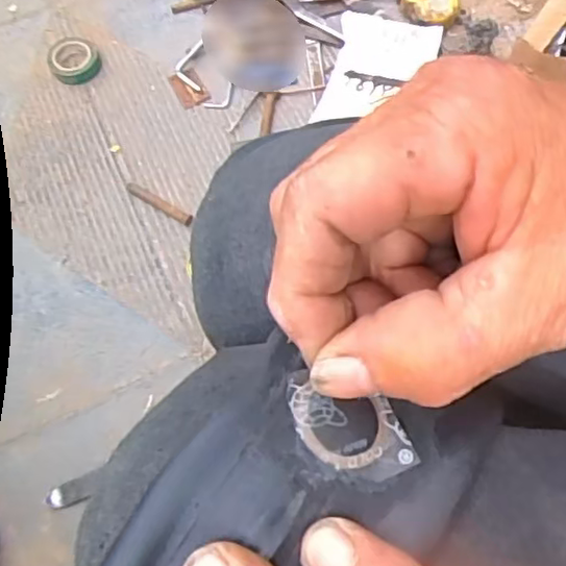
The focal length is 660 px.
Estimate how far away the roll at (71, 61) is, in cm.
77.4
